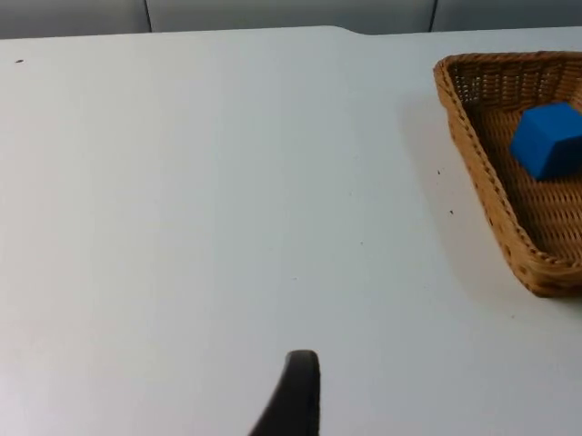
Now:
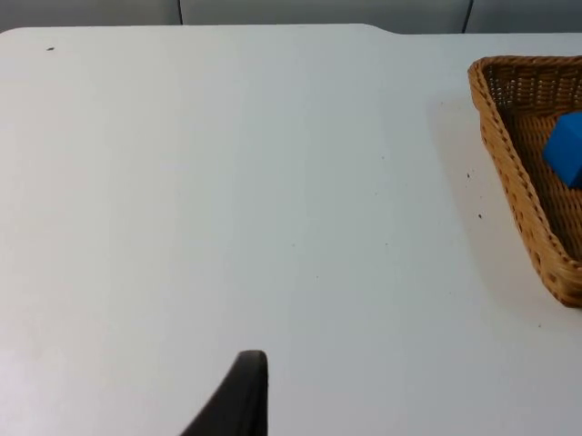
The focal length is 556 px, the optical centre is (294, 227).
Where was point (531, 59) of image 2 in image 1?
[495, 56]
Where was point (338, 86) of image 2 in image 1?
[308, 89]
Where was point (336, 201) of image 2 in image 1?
[309, 203]
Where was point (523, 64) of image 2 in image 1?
[487, 61]
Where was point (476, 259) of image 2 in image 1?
[449, 254]
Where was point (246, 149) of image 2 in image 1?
[219, 155]
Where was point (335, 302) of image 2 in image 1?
[312, 303]
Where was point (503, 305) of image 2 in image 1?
[476, 299]
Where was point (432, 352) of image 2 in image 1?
[409, 349]
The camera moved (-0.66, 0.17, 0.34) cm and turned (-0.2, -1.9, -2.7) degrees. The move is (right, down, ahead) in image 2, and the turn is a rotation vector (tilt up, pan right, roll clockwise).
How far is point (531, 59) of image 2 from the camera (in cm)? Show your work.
In image 1: (495, 56)
Lens distortion: small
Without the rotation = (495, 56) rotated by (0.2, 1.9, 2.7) degrees = (524, 62)
Parallax in x = 524 - 531 = -7 px, too small to triangulate
Estimated depth ~ 59.1 cm
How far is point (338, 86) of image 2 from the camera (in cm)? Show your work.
In image 1: (308, 89)
Lens distortion: small
Without the rotation = (308, 89) rotated by (0.2, 1.9, 2.7) degrees = (333, 88)
Parallax in x = 333 - 338 = -5 px, too small to triangulate
Estimated depth ~ 66.4 cm
